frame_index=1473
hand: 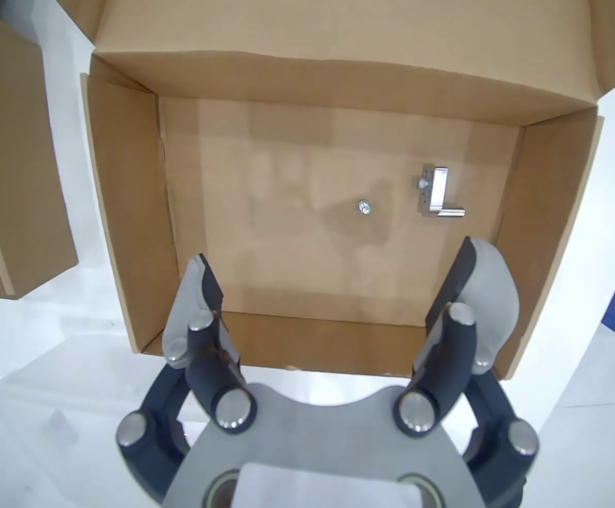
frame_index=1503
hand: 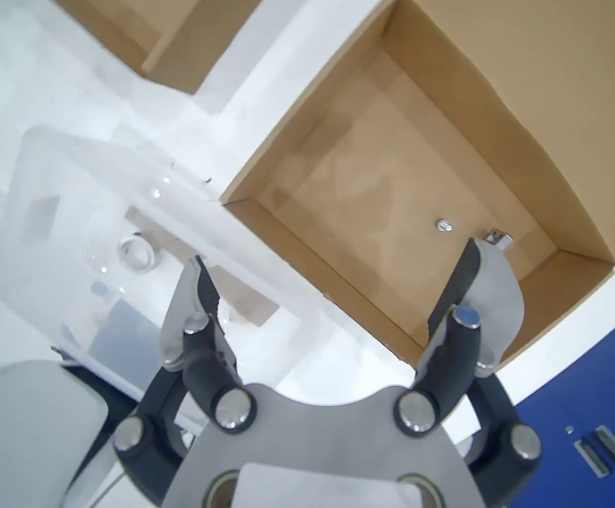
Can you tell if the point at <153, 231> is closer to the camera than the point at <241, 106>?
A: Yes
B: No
B
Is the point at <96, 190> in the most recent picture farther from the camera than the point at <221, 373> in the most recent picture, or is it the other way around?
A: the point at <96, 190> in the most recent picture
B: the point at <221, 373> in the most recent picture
A
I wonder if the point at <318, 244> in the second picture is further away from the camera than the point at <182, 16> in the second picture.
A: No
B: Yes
B
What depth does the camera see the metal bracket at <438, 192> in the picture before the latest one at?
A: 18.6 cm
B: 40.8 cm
A
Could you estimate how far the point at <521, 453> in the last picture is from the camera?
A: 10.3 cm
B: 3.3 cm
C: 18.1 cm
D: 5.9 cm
D
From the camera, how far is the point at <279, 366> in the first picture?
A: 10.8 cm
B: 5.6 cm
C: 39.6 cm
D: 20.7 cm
D
